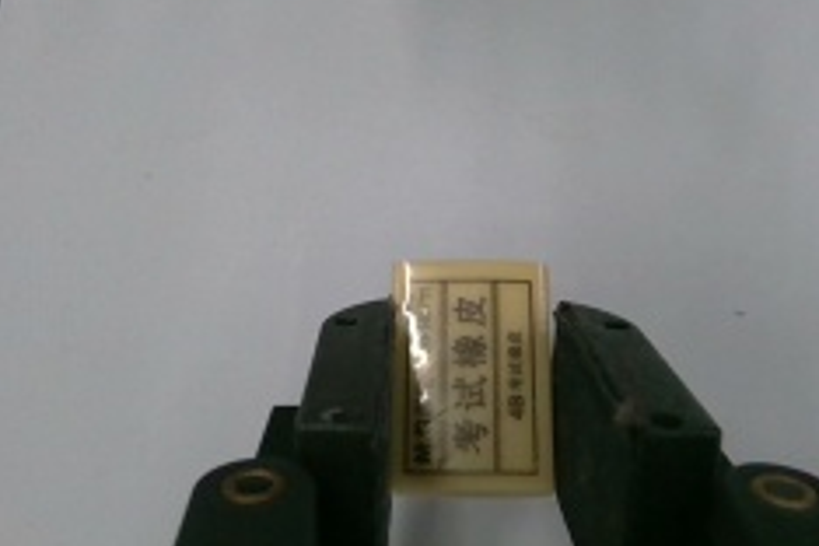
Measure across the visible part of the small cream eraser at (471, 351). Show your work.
Real size: about 2.9 cm
Opposite edges: (470, 260), (474, 491)
Size in pixels = sqrt((474 - 470)^2 + (491 - 260)^2) = 231 px
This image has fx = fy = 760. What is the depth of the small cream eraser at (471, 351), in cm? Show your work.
Depth = focal length * real size / size in pixels = 760 * 2.9 / 231 = 9.5 cm
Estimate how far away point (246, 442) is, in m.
0.139
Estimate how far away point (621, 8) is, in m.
0.170
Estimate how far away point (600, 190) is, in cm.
15.4
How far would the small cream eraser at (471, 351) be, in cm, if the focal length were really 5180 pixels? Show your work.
Depth = focal length * real size / size in pixels = 5180 * 2.9 / 231 = 65.0 cm
